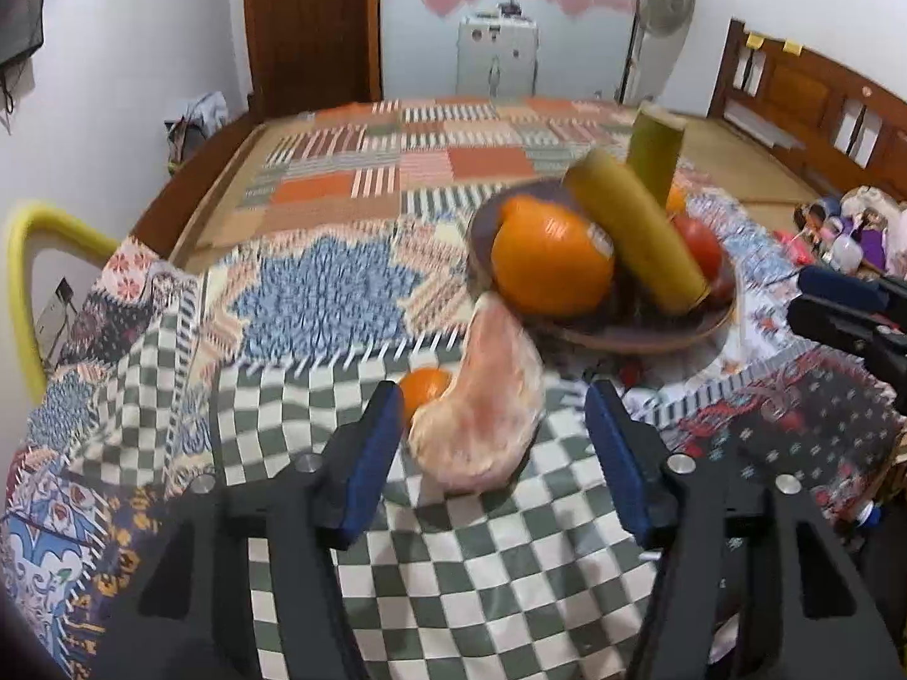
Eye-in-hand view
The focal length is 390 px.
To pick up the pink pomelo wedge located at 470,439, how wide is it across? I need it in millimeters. 42
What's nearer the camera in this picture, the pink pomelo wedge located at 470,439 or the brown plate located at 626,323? pink pomelo wedge
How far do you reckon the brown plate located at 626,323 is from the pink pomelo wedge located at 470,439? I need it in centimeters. 12.0
